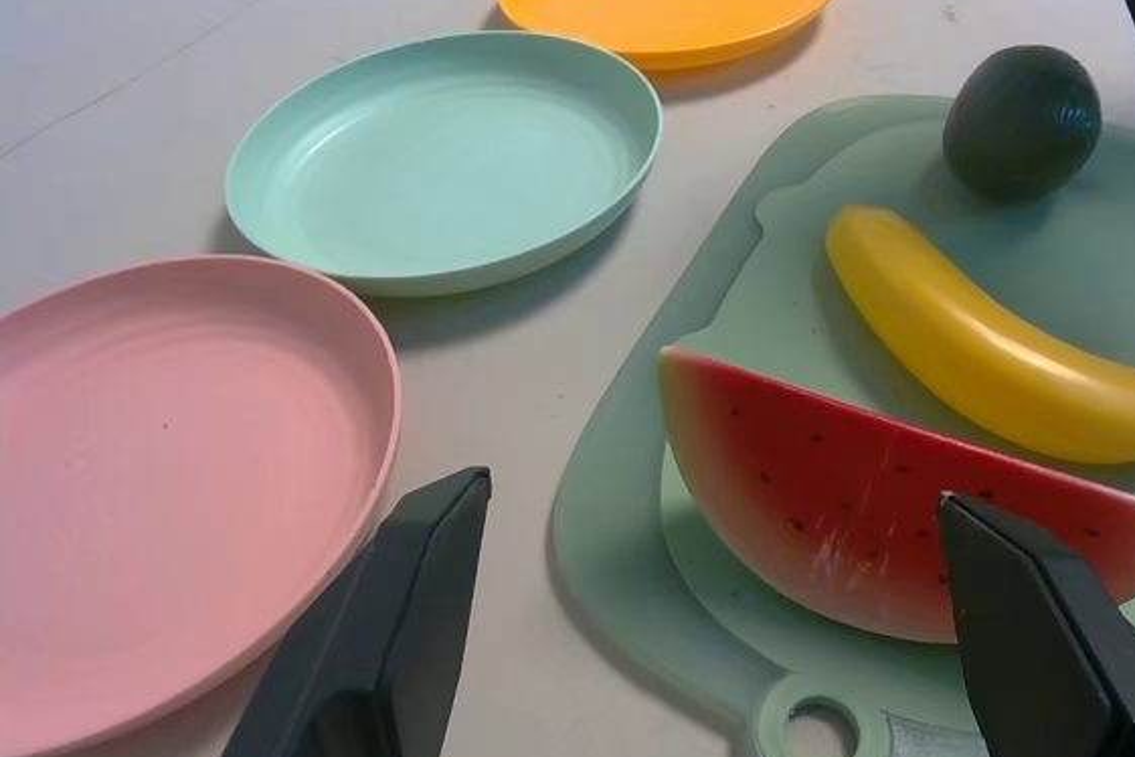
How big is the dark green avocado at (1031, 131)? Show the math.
True size ≈ 5.6 cm
Edges: (974, 74), (1074, 174)
Size in the image = √((1074 − 974)² + (174 − 74)²) = 141 px
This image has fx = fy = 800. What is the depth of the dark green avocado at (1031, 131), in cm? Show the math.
Distance = focal length × true size / size in the image = 800 × 5.6 / 141 = 31.8 cm
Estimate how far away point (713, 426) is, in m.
0.19
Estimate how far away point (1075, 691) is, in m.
0.09
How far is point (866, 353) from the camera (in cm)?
27.5
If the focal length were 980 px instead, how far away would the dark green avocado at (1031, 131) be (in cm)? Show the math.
Distance = focal length × true size / size in the image = 980 × 5.6 / 141 = 38.9 cm
